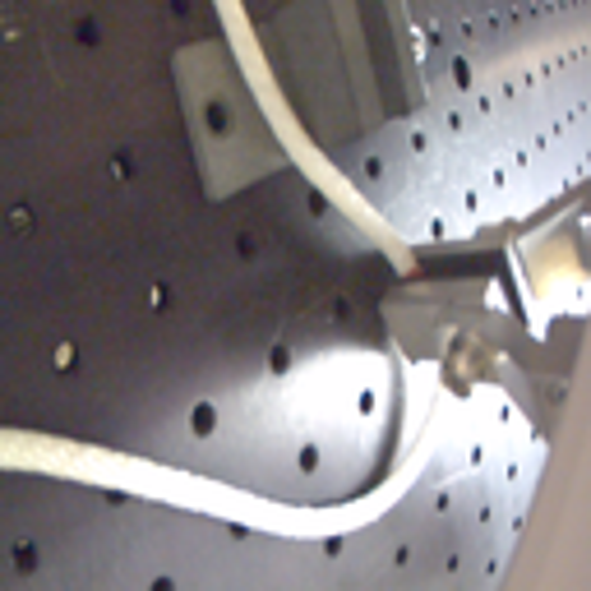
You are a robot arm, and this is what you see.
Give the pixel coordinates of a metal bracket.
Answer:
<219, 145>
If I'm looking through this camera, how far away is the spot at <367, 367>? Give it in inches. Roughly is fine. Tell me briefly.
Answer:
Maybe 6 inches.
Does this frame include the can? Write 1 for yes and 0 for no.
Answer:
0
